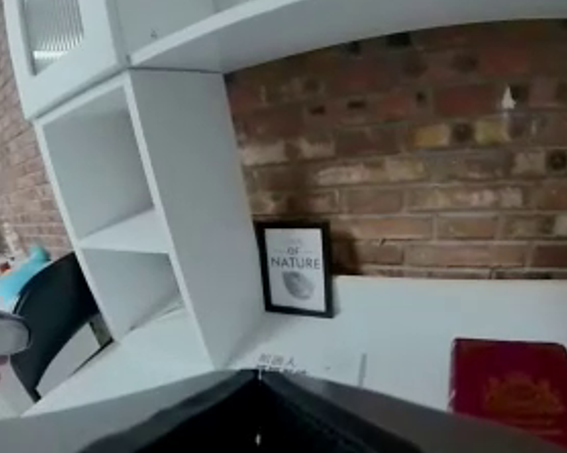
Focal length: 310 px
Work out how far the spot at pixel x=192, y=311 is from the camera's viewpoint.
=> 46.1 cm
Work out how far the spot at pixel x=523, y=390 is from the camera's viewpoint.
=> 32.1 cm
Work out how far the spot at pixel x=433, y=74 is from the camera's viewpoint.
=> 47.3 cm
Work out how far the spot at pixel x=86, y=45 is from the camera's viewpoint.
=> 32.6 cm
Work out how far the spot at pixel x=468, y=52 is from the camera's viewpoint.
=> 43.6 cm
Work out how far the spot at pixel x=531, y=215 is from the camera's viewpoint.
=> 49.3 cm
